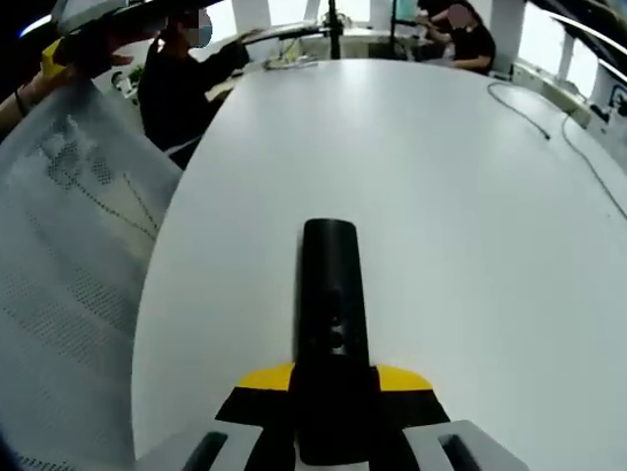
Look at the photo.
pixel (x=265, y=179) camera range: 231 mm
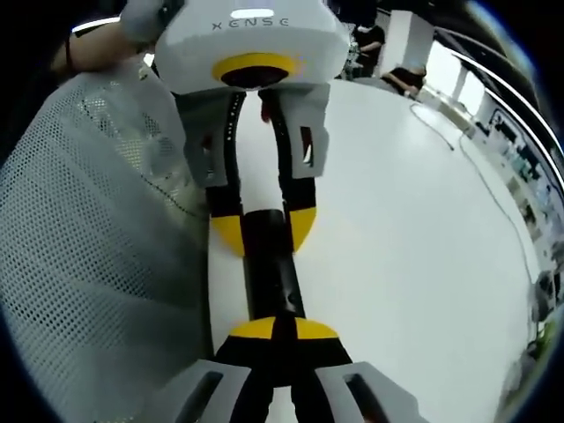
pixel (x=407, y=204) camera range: 208 mm
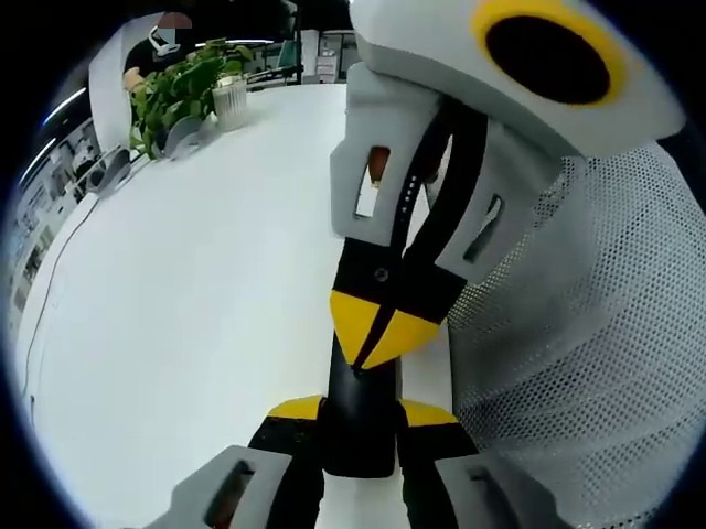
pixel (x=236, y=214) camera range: 213 mm
